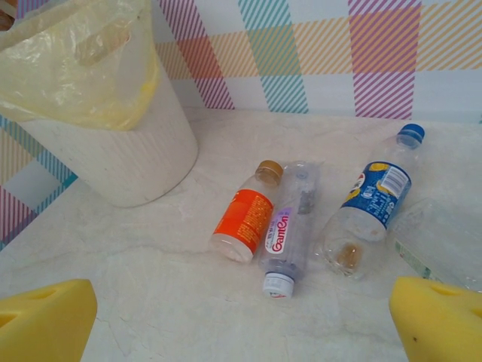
### side-to-side offset of the orange-labelled bottle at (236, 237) from fingertips
Give it in centimetres.
left by 0.3 cm

### What about the white cap, within 48 cm of the jaw tips?
yes

### how much further forward from the fingertips to the orange-labelled bottle
Give it in centimetres.
21.7 cm

